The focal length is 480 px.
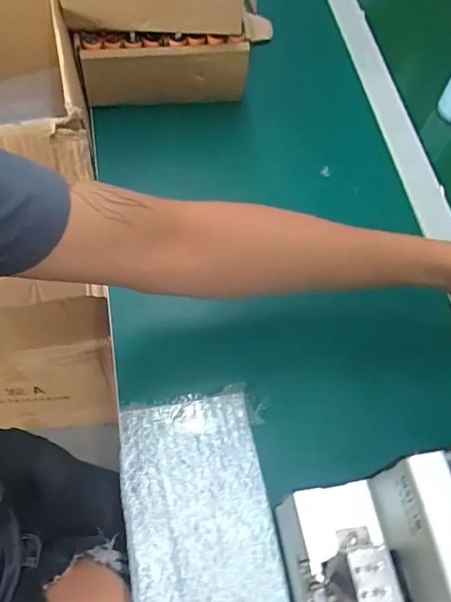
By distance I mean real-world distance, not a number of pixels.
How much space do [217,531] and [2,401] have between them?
0.76 m

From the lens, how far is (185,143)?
2.258 ft

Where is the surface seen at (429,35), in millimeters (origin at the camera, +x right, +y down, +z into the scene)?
(404, -517, 1142)

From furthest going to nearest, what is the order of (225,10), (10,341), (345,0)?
(345,0) → (10,341) → (225,10)

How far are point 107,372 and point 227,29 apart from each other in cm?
56.6

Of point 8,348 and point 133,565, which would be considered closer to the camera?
point 133,565

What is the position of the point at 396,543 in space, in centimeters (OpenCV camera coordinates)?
(11.5, 16.4, 31.3)

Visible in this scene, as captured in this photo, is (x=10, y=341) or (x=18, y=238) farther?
(x=10, y=341)

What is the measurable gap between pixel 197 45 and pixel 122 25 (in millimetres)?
84

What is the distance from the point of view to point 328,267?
41.7 centimetres

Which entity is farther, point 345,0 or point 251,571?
point 345,0

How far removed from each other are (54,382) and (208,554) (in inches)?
25.75

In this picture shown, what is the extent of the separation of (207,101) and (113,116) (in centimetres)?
12.3

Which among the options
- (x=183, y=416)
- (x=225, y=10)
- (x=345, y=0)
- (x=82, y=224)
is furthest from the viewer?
(x=345, y=0)

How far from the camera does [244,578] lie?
362mm

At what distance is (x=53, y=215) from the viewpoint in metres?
0.29

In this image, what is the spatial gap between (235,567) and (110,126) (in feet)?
1.84

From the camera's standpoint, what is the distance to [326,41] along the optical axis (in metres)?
0.80

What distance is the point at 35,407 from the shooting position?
40.16 inches

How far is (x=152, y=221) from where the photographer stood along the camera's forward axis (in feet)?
1.18

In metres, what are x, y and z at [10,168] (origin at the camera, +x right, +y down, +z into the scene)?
(-0.125, -0.073, 0.286)

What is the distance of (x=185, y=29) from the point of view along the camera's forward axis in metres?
0.58

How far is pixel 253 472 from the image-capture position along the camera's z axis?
41.0cm
